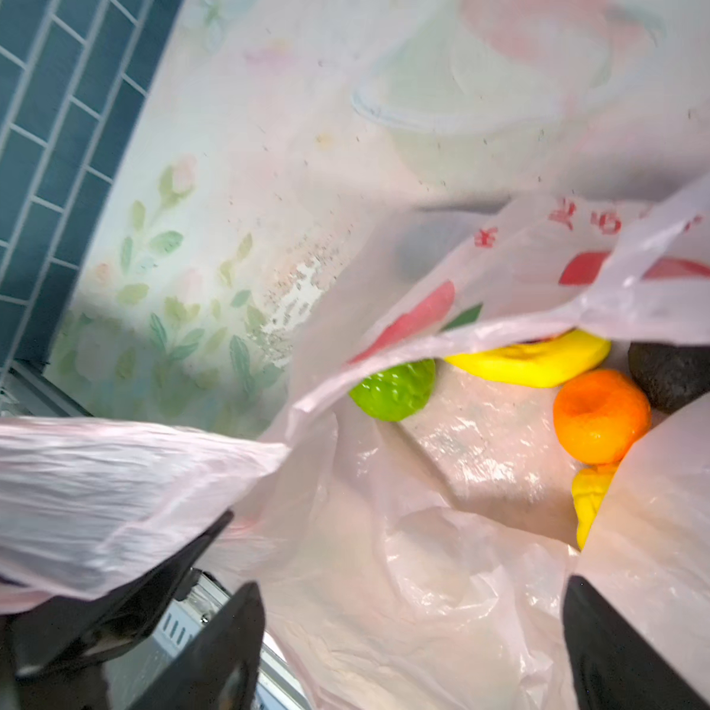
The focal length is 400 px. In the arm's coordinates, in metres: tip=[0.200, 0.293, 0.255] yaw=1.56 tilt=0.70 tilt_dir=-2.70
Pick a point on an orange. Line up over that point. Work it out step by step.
Orange: at (601, 410)
Where the gripper would land: (508, 483)
Error right in the picture: about 0.066 m
Error up in the picture: about 0.051 m
Picture right, in the arm's axes = (cos(yaw), sin(yaw)) = (cos(1.56), sin(1.56)) = (0.011, 1.000)
Picture up, in the arm's axes = (-sin(yaw), cos(yaw)) = (-1.000, 0.011)
Move = error right * picture right + error up * picture up = 0.066 * (0.011, 1.000) + 0.051 * (-1.000, 0.011) = (-0.050, 0.067) m
Goal = tip + move = (0.200, 0.293) + (-0.050, 0.067) = (0.150, 0.360) m
Length of the move = sqrt((-0.050)^2 + 0.067^2) = 0.084 m
Lined up to begin with (within 0.02 m)? 0.084 >= 0.02, so no
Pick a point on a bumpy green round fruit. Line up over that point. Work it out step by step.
Bumpy green round fruit: at (392, 393)
Where the gripper would land: (508, 483)
Error right in the picture: about -0.076 m
Error up in the picture: about 0.063 m
Picture right, in the arm's axes = (cos(yaw), sin(yaw)) = (cos(1.56), sin(1.56)) = (0.011, 1.000)
Picture up, in the arm's axes = (-sin(yaw), cos(yaw)) = (-1.000, 0.011)
Move = error right * picture right + error up * picture up = -0.076 * (0.011, 1.000) + 0.063 * (-1.000, 0.011) = (-0.064, -0.075) m
Goal = tip + move = (0.200, 0.293) + (-0.064, -0.075) = (0.136, 0.218) m
Length of the move = sqrt((-0.064)^2 + (-0.075)^2) = 0.099 m
Lined up to begin with (within 0.02 m)? 0.099 >= 0.02, so no
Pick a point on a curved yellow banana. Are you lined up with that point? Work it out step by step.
Curved yellow banana: at (546, 363)
Where the gripper would land: (508, 483)
Error right in the picture: about 0.033 m
Error up in the picture: about 0.084 m
Picture right, in the arm's axes = (cos(yaw), sin(yaw)) = (cos(1.56), sin(1.56)) = (0.011, 1.000)
Picture up, in the arm's axes = (-sin(yaw), cos(yaw)) = (-1.000, 0.011)
Move = error right * picture right + error up * picture up = 0.033 * (0.011, 1.000) + 0.084 * (-1.000, 0.011) = (-0.084, 0.034) m
Goal = tip + move = (0.200, 0.293) + (-0.084, 0.034) = (0.116, 0.327) m
Length of the move = sqrt((-0.084)^2 + 0.034^2) = 0.091 m
Lined up (within 0.02 m)? 0.091 >= 0.02, so no
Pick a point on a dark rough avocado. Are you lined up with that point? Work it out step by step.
Dark rough avocado: at (676, 373)
Where the gripper would land: (508, 483)
Error right in the picture: about 0.112 m
Error up in the picture: about 0.073 m
Picture right, in the arm's axes = (cos(yaw), sin(yaw)) = (cos(1.56), sin(1.56)) = (0.011, 1.000)
Picture up, in the arm's axes = (-sin(yaw), cos(yaw)) = (-1.000, 0.011)
Move = error right * picture right + error up * picture up = 0.112 * (0.011, 1.000) + 0.073 * (-1.000, 0.011) = (-0.072, 0.113) m
Goal = tip + move = (0.200, 0.293) + (-0.072, 0.113) = (0.128, 0.406) m
Length of the move = sqrt((-0.072)^2 + 0.113^2) = 0.134 m
Lined up (within 0.02 m)? 0.134 >= 0.02, so no
